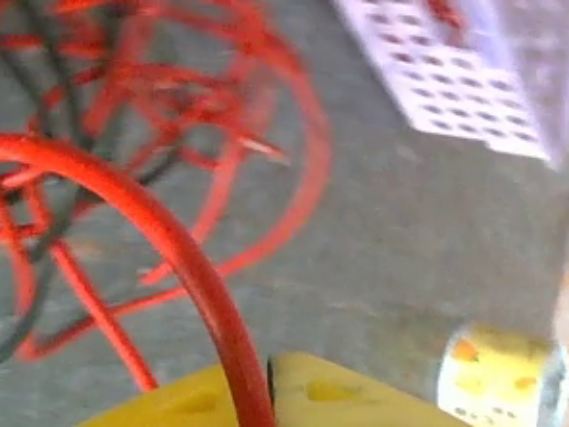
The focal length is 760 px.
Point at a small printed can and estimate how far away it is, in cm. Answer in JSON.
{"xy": [502, 379], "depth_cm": 47.0}
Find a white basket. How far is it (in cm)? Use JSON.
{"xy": [473, 4], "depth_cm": 28.5}
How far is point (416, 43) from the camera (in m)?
0.341
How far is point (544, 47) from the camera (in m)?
0.415
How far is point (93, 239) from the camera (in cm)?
24.8
